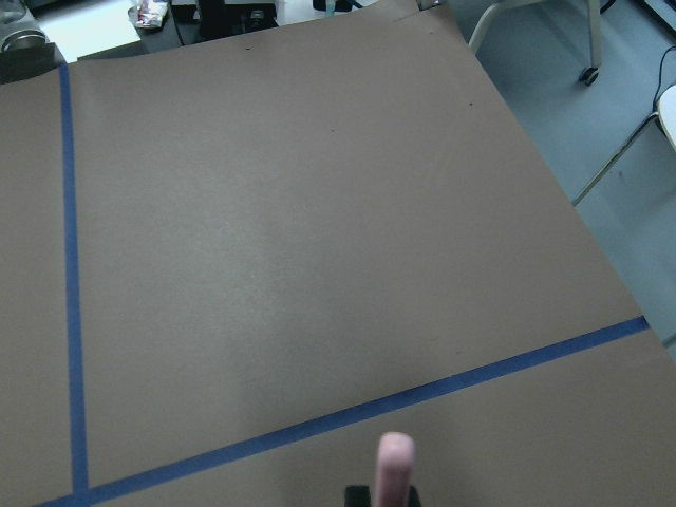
Quick one: depth of pixel column 176, row 190? Reply in plain English.
Measured from the camera, pixel column 176, row 190 is 0.419m away.
From the camera, how far is pixel column 229, row 323? Reply in plain English.
From the viewpoint of this photo, pixel column 229, row 323 is 0.357m away.
What's the camera depth reading for pixel column 13, row 233? Reply in plain English.
The depth of pixel column 13, row 233 is 0.399m.
Determine whether pixel column 386, row 483 is positioned farther from the camera than pixel column 62, row 444.
no
